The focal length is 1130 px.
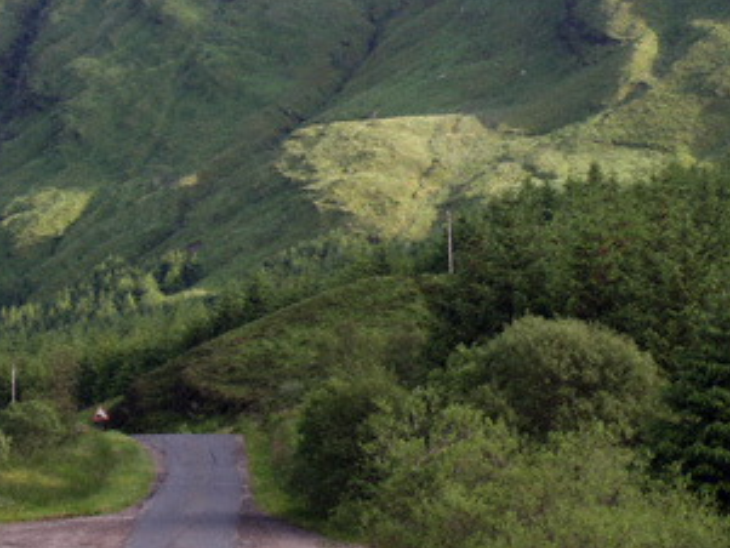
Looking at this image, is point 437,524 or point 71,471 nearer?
point 437,524

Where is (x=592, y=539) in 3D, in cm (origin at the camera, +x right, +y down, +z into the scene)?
(454, 527, 2329)

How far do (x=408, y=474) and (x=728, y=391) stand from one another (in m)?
10.2

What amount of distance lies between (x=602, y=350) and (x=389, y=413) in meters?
8.66

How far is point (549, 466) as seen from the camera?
1030 inches

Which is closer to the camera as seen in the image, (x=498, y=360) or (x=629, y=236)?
(x=498, y=360)

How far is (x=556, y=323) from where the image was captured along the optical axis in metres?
40.6

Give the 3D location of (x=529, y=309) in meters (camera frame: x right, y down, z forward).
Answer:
(7.66, 1.57, 53.33)

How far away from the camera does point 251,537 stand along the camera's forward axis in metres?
45.4

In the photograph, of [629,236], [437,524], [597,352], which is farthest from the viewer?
[629,236]

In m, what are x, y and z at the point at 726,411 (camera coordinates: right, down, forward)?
(10.42, 3.90, 33.47)

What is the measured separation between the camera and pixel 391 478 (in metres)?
30.1

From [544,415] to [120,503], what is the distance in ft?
84.8

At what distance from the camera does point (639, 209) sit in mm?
69834

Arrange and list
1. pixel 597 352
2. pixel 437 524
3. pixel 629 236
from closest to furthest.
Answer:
pixel 437 524, pixel 597 352, pixel 629 236

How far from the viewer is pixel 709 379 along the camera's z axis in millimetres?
33795

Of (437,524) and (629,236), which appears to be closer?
(437,524)

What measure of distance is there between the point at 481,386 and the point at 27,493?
90.5 feet

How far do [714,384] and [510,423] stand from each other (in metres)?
7.00

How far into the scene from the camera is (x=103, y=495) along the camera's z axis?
2312 inches

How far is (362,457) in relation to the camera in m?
46.8

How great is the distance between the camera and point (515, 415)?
122ft

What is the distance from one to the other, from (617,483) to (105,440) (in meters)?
55.4
